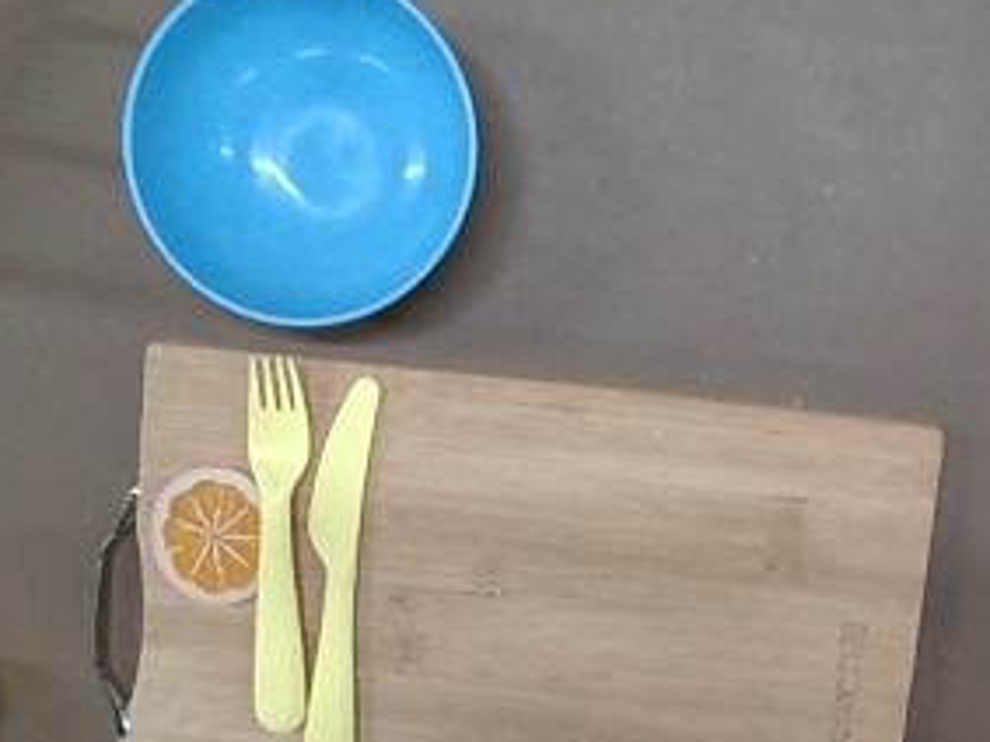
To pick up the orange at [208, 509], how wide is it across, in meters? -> I'd put it at 0.045 m.
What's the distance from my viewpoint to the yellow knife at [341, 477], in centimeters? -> It's 55.7 cm away.
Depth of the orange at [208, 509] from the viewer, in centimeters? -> 56.2 cm or so.
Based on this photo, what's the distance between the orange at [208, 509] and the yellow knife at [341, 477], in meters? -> Estimated: 0.058 m.
